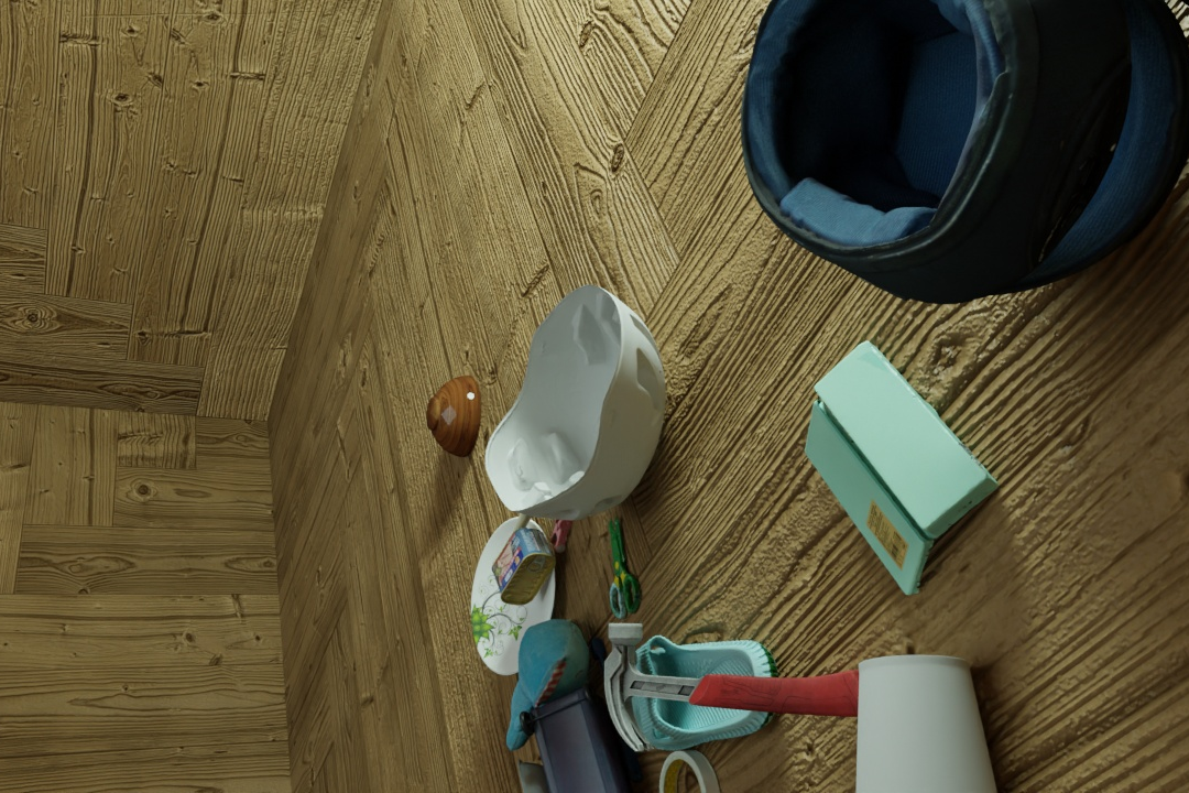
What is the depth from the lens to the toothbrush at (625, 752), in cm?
124.1
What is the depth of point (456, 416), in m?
1.774
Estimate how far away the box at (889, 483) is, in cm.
85.0
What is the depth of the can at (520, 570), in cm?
142.0
